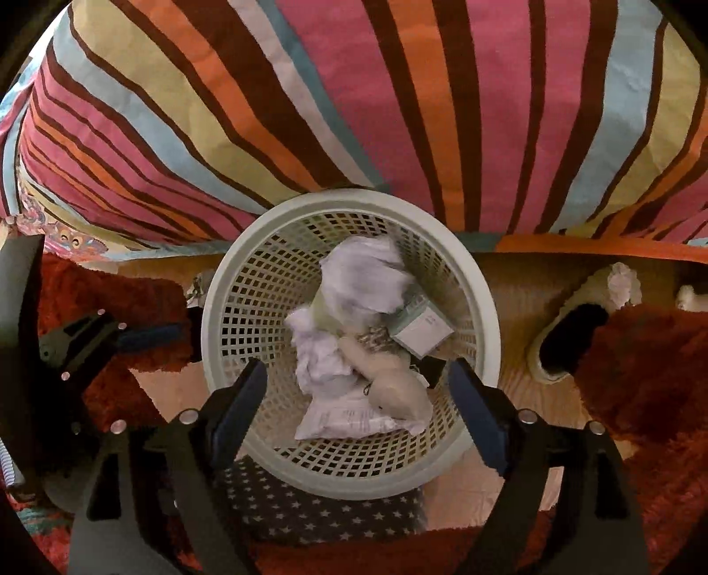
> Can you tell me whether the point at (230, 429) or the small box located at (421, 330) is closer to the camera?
point at (230, 429)
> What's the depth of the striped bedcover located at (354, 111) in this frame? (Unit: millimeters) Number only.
111
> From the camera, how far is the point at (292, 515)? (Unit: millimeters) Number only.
165
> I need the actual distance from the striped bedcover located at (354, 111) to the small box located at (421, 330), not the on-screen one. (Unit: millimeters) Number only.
174
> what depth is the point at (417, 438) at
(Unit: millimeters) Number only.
201
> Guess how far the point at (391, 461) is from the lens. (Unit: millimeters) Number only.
200
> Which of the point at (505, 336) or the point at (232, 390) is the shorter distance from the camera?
point at (232, 390)
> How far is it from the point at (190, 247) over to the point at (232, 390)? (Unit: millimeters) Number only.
358
